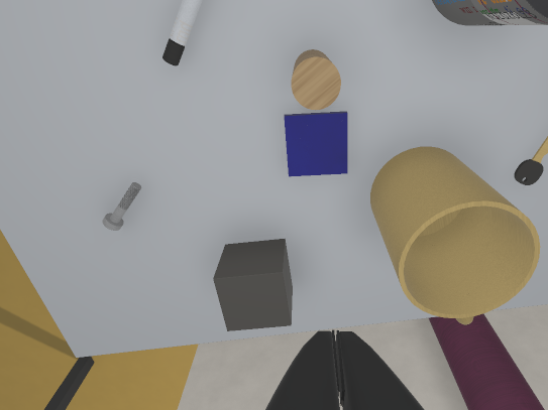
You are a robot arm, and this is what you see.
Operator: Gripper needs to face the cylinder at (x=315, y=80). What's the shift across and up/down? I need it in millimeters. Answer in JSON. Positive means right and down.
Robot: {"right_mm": -4, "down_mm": -53}
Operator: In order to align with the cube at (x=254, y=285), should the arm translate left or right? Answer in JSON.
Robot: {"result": "left"}
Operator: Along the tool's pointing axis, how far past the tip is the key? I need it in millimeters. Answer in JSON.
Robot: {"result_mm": 211}
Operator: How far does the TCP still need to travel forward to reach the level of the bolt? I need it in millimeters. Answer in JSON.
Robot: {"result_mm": 196}
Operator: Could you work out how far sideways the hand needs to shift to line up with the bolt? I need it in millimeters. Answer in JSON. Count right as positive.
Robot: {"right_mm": -160}
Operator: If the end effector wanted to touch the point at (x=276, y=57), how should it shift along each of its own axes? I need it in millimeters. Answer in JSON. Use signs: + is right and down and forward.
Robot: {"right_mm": -31, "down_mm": -57, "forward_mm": 212}
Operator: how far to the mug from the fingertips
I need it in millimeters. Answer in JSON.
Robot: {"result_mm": 221}
